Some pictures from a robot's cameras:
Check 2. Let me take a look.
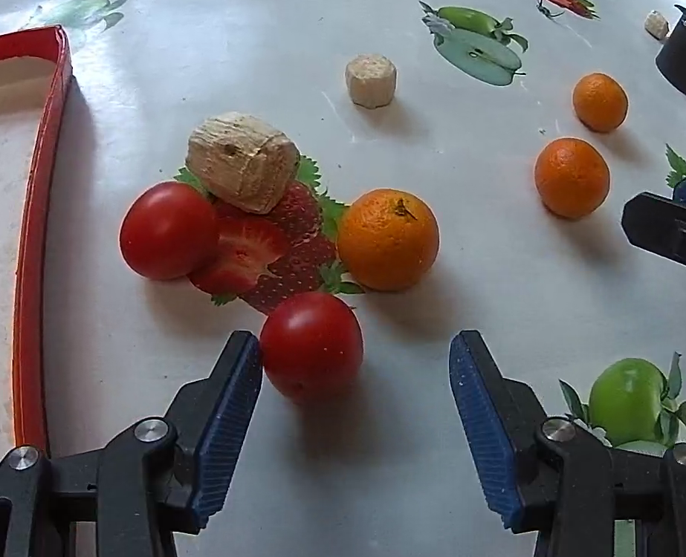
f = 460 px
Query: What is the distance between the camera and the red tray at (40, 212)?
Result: 13.9 cm.
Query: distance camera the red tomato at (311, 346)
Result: 12.3 cm.
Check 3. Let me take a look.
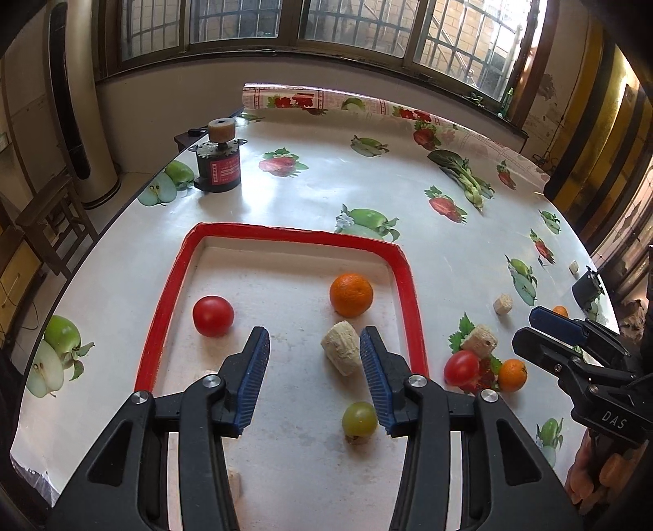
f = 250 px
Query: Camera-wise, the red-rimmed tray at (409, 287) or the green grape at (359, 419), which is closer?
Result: The green grape.
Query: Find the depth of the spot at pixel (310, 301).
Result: 22.1 cm.
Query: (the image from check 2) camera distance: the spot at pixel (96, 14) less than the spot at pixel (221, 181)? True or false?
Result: False.
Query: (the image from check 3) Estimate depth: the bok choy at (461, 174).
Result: 41.9 cm.
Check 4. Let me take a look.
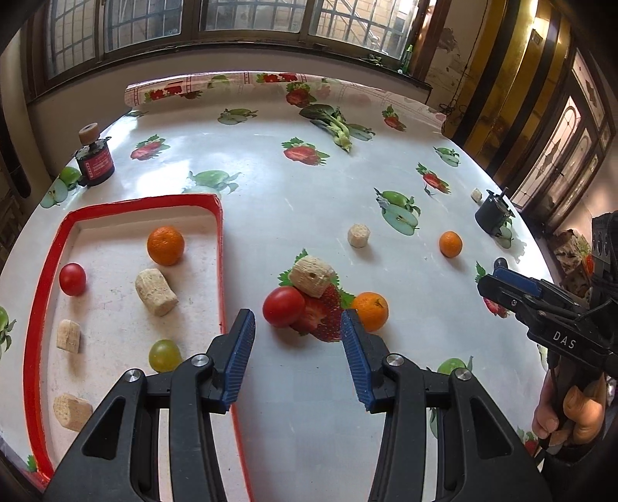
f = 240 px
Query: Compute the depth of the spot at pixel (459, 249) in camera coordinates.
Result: 26.5 cm.
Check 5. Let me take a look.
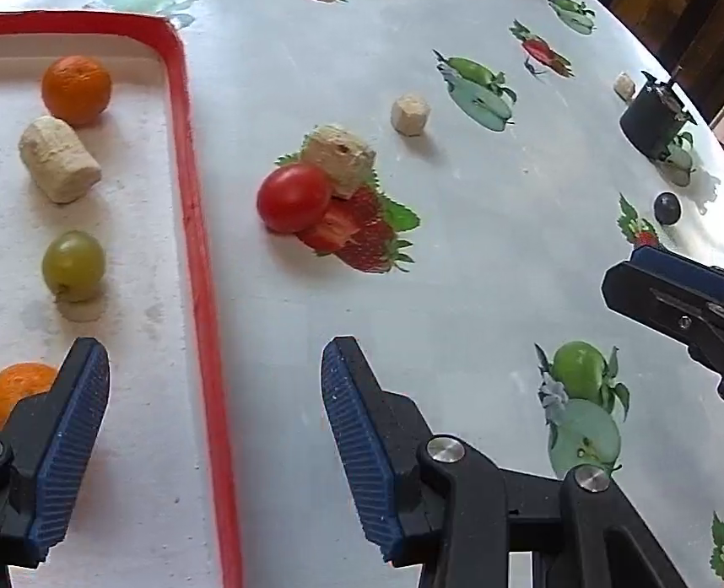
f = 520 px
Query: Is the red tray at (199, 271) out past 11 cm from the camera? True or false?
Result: True.
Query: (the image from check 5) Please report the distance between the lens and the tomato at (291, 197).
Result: 22.7 cm.
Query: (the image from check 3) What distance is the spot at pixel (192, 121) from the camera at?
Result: 121.5 cm.
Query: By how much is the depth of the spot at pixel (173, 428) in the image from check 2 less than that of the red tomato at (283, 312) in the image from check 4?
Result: 10.0 cm.
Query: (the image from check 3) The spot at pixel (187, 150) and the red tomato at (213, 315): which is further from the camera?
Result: The spot at pixel (187, 150).
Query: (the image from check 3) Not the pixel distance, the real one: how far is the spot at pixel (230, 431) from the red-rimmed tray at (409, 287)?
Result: 19.1 cm.
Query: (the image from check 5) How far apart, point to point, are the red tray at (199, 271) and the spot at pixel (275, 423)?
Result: 6.7 cm.
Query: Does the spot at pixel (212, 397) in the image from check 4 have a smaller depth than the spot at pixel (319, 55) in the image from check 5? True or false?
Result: True.
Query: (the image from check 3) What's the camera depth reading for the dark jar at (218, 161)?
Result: 27.1 cm.
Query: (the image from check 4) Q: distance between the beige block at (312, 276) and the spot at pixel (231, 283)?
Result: 7.4 cm.
